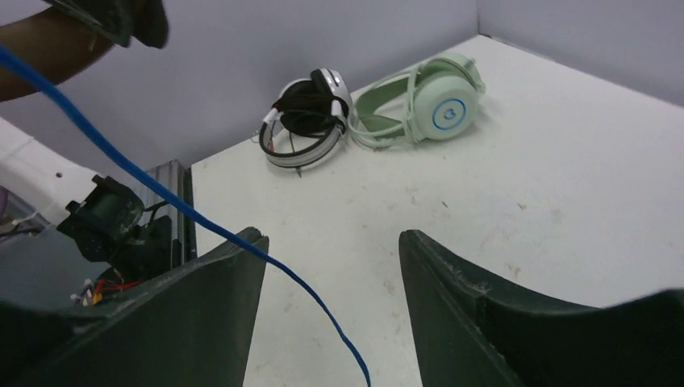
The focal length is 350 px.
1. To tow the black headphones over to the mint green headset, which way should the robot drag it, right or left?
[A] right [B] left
A
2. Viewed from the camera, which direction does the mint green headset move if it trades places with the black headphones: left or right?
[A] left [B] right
A
